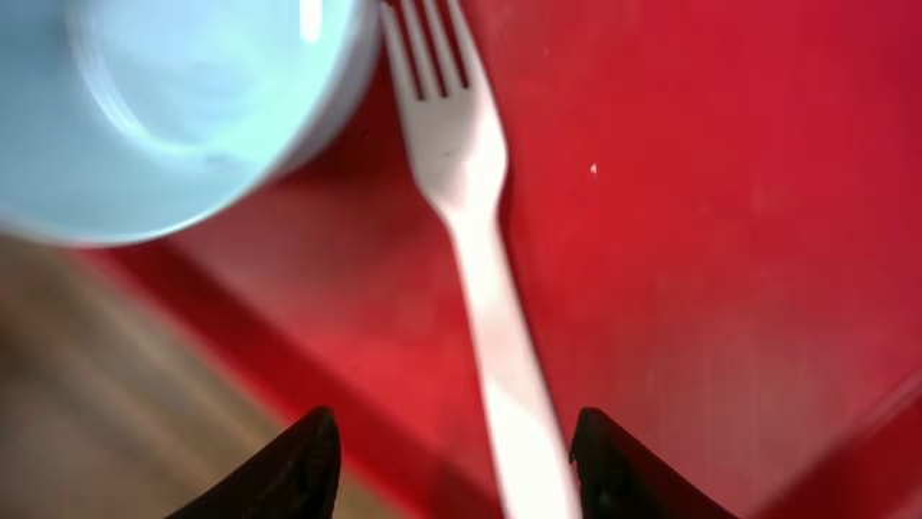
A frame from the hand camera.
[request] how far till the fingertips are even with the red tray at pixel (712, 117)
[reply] 2.1 in
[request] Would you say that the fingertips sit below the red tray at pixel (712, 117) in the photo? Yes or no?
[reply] yes
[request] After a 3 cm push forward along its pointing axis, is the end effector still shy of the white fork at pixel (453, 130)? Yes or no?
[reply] yes
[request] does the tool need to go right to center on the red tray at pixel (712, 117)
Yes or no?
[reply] yes
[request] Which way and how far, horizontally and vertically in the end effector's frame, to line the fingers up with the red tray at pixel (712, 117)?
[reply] 2.6 in right / 2.1 in up
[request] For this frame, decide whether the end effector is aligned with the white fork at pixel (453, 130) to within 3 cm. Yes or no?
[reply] no
